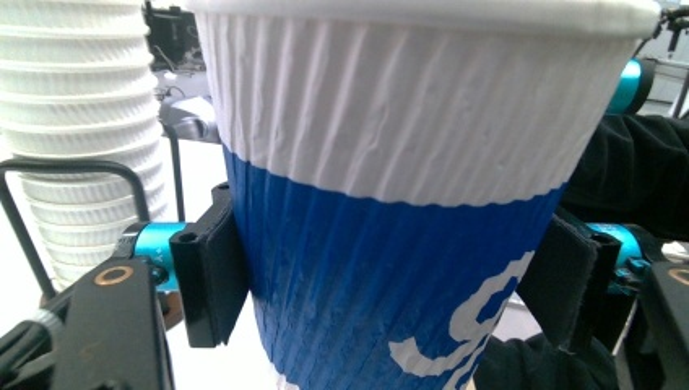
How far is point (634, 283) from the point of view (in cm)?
7.3

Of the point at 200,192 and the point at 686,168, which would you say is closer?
the point at 686,168

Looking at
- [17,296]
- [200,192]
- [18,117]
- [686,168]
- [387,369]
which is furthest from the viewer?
[200,192]

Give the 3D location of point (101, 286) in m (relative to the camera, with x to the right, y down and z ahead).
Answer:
(-0.042, 0.016, 0.061)

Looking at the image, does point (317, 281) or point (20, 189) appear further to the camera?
point (20, 189)

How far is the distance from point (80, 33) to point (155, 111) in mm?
56

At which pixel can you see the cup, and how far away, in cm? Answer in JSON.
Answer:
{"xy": [407, 203], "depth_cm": 5.3}

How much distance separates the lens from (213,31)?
0.053 meters

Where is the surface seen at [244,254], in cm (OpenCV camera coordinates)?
(-2.3, 1.4, 8.1)

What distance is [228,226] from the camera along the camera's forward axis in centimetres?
7.8

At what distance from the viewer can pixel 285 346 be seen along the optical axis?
0.081 metres

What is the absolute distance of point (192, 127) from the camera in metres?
1.813

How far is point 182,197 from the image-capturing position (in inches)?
10.78

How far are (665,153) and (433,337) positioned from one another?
0.329 metres

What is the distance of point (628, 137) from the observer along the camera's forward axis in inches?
11.25

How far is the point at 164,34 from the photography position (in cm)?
354.1

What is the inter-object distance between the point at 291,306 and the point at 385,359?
0.072 feet

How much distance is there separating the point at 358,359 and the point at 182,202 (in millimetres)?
242
